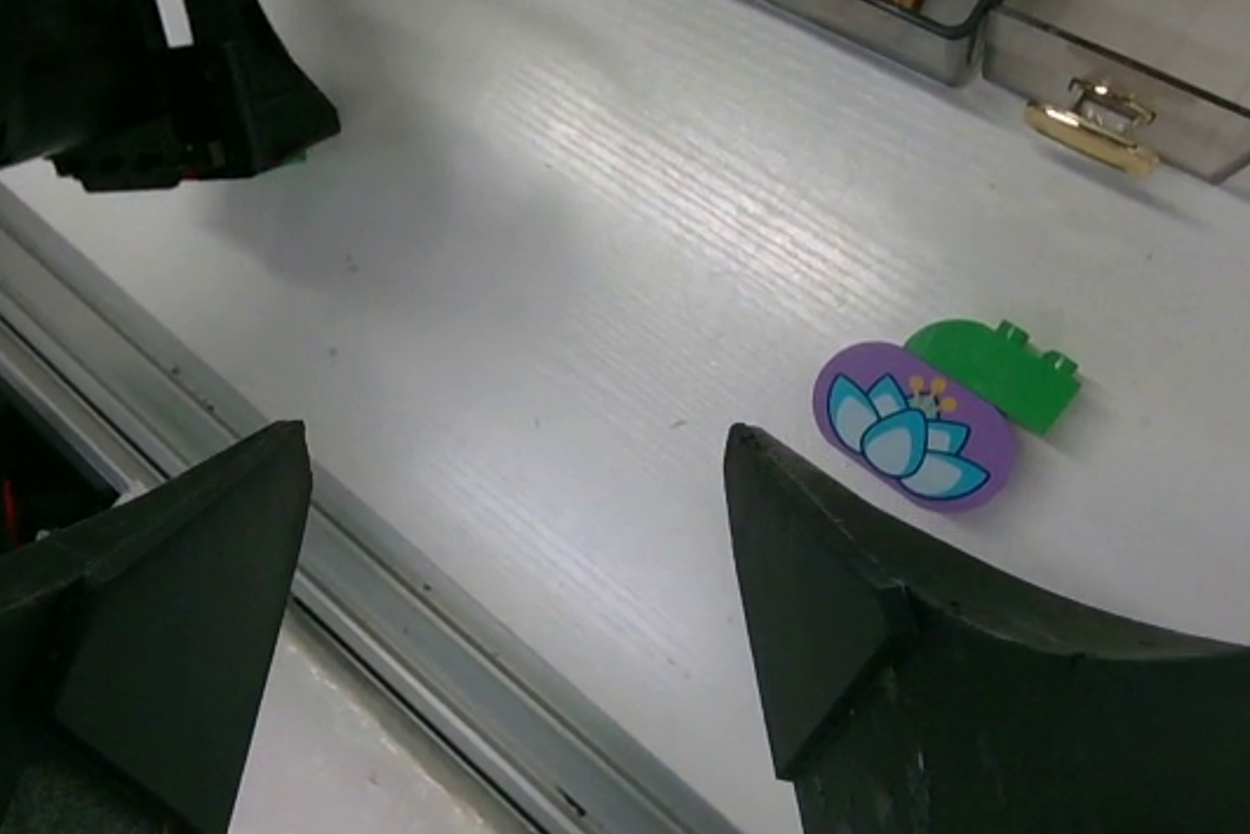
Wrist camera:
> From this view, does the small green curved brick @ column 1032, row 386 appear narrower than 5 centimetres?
yes
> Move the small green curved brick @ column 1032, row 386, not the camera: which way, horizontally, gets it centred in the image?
left
